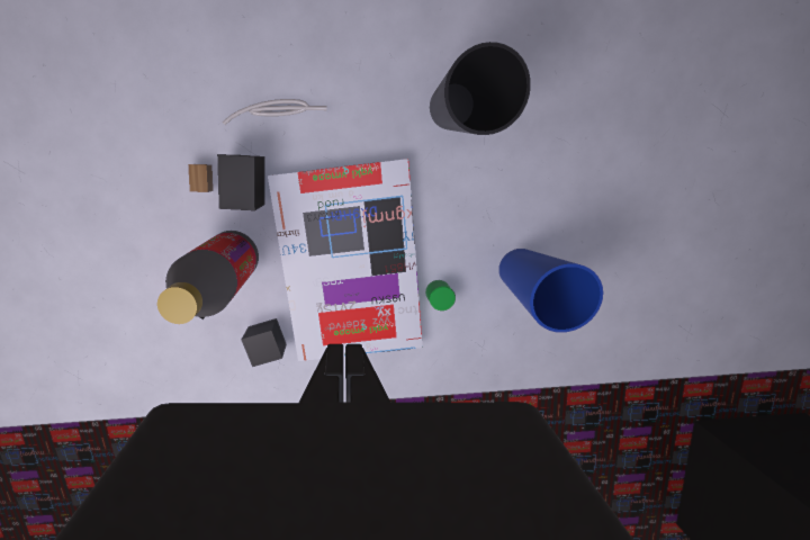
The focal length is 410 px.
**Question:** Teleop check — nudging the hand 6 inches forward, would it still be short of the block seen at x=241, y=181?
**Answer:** Yes.

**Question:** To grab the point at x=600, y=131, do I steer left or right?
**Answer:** Right.

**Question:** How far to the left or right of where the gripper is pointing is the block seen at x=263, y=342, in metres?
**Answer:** 0.091 metres to the left.

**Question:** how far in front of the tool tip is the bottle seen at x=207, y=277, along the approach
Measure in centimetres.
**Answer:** Roughly 17.0 centimetres.

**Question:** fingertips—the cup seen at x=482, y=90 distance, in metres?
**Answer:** Roughly 0.334 metres.

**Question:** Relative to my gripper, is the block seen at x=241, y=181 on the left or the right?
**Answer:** Left.

